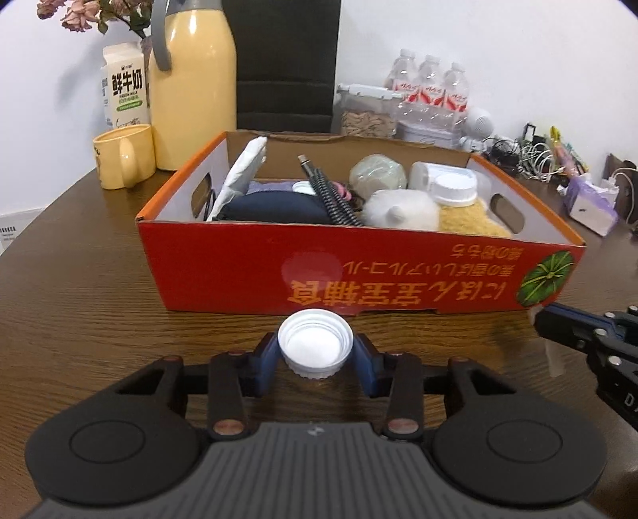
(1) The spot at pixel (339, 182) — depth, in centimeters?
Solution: 36.5 cm
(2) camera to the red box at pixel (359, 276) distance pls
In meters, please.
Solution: 0.169 m
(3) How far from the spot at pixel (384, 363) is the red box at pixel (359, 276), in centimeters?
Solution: 7.1 cm
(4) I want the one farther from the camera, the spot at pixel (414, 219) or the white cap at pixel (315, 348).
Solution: the spot at pixel (414, 219)
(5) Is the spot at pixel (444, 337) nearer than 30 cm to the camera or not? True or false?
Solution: true
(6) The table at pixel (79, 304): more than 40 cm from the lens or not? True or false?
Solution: false
